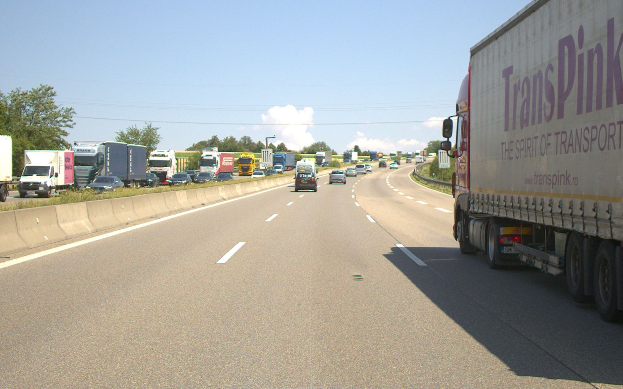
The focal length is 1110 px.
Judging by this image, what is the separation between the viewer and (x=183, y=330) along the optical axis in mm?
11055

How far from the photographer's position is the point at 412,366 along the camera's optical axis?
904 cm

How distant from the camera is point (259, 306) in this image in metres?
13.2

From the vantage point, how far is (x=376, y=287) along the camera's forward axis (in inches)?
619

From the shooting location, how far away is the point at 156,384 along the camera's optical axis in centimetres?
822

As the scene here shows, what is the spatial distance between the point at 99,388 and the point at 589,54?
7.57m

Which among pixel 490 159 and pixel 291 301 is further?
pixel 490 159

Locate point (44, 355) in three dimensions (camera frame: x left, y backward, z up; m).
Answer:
(2.27, -9.55, -1.41)

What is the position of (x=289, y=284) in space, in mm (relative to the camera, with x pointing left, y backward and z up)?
(277, -15794, -1328)

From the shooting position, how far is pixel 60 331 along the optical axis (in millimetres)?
10910

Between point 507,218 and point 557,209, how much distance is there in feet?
20.3

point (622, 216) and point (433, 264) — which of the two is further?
point (433, 264)

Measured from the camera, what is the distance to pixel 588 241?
1333 cm

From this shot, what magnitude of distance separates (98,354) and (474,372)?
3197 millimetres

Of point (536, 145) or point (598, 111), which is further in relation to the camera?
point (536, 145)

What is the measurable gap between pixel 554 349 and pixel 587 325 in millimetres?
1770

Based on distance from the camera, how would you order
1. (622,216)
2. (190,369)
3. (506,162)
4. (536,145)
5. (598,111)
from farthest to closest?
1. (506,162)
2. (536,145)
3. (598,111)
4. (622,216)
5. (190,369)

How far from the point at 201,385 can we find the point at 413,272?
10.2 metres

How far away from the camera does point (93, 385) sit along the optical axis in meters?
8.22

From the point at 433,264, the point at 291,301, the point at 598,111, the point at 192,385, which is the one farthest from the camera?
the point at 433,264

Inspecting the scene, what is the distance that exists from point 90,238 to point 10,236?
4943mm

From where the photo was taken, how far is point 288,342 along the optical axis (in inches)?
406

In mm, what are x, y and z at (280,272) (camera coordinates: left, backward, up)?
(462, -17722, -1298)
